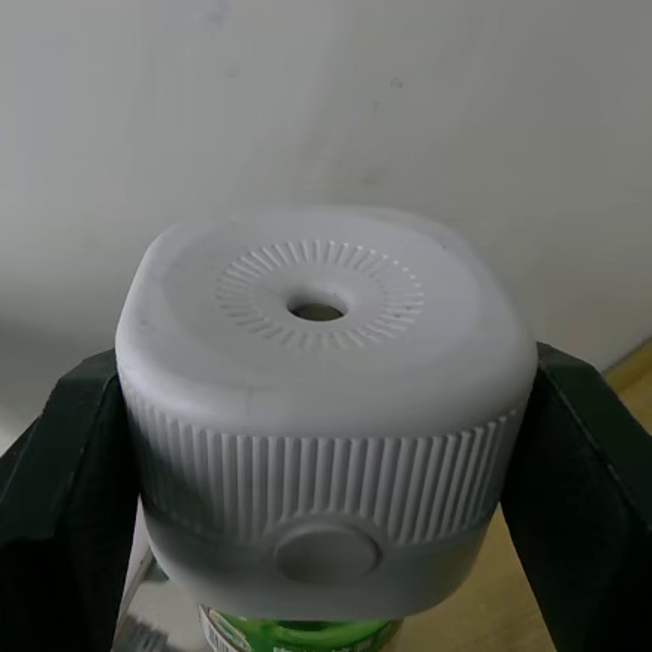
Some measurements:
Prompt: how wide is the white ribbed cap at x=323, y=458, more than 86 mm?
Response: no

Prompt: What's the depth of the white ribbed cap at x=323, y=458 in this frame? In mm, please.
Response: about 66 mm

